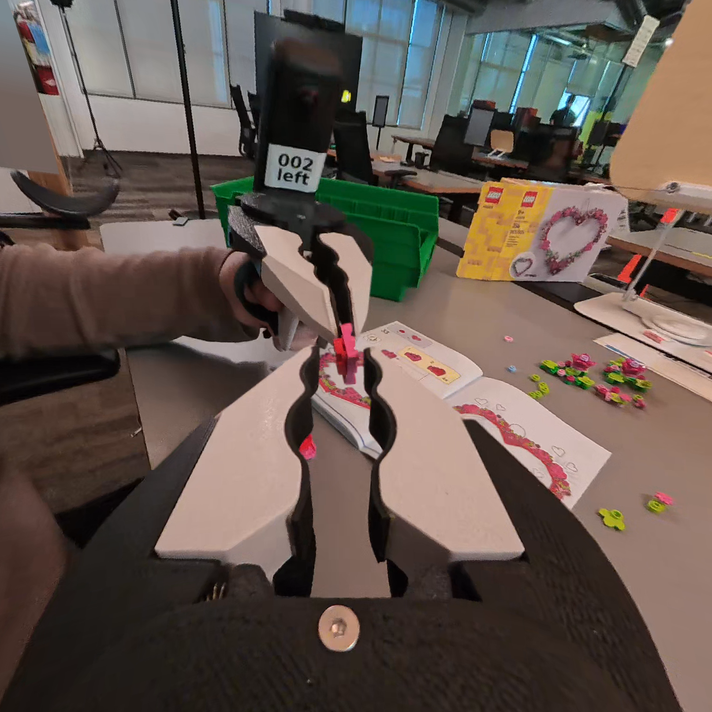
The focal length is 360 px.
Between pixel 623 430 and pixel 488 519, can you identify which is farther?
pixel 623 430

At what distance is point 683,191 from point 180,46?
3.323 m

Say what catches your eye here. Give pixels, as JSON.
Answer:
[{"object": "printed heart", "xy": [512, 437]}]

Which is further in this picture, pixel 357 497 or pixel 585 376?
pixel 585 376

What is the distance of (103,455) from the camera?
1.112 meters

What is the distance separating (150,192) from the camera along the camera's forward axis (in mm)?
4003

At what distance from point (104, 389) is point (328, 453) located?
149.5 cm

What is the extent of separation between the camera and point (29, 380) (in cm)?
30.3

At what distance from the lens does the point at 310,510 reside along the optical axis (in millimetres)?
198

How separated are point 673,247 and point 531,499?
1.985 metres

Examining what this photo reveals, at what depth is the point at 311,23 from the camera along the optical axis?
202.40 inches

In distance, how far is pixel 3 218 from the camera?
1.406ft

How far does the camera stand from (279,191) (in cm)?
26.5

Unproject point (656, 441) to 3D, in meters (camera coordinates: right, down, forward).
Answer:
(0.260, 0.077, 0.315)

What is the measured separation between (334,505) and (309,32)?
649.7 cm

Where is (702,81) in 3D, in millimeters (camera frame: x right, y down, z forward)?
(384, -301, 438)

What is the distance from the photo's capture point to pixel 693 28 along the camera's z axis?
0.438m

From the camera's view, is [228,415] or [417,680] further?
[228,415]
